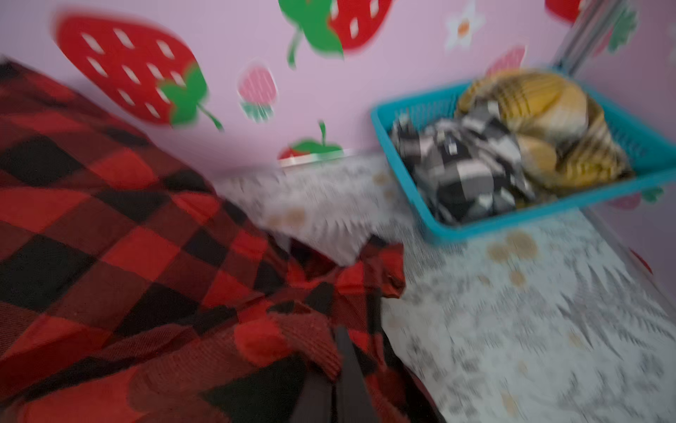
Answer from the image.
Question: From where this photo was taken, how far away is point (581, 220) in cm? Reply in plain English.
Answer: Point (581, 220) sits about 38.3 cm away.

Question: How much is the distance from point (463, 299) to point (533, 328) in cm? Reply in plain English.
Answer: Best guess: 8.5 cm.

Question: I wonder if point (491, 400) is further away from the camera than point (463, 299). True or false?
Answer: false

Question: how much further back is point (217, 130) compared to point (80, 34)
Give it in cm. Reply in plain English.
Answer: 13.4 cm more distance.

Question: Estimate the distance from the camera to point (533, 328). Give it in cm. Reply in plain English.
Answer: Depth: 30.8 cm.

